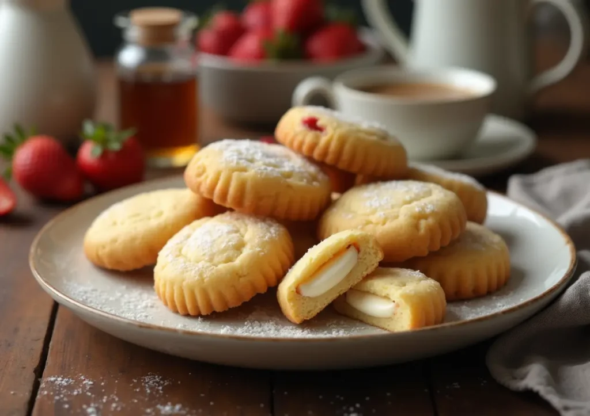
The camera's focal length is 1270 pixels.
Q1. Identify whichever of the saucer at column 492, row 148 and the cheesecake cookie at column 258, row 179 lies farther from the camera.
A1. The saucer.

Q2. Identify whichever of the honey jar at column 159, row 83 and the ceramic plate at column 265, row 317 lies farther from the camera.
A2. The honey jar.

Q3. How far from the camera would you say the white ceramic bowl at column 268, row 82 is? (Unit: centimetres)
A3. 89.0 cm.

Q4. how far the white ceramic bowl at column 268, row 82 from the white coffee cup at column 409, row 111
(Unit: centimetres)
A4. 13.0 cm.

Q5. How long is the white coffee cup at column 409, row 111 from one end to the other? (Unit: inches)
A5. 4.8 in.

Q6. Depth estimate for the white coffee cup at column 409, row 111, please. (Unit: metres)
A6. 0.800 m.

